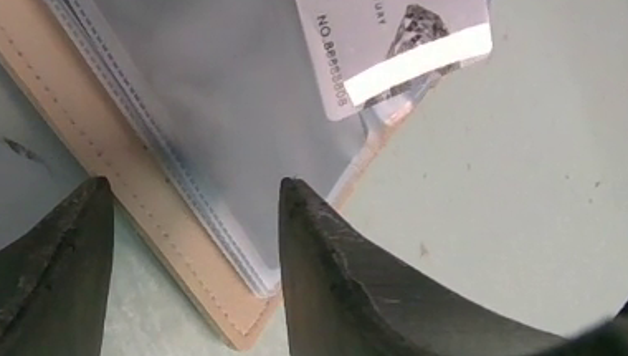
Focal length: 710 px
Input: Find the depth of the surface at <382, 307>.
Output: 8.5 cm.
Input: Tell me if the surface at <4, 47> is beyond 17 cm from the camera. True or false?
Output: False.
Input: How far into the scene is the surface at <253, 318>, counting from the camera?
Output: 17.5 cm.
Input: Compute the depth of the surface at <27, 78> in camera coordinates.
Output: 13.3 cm.
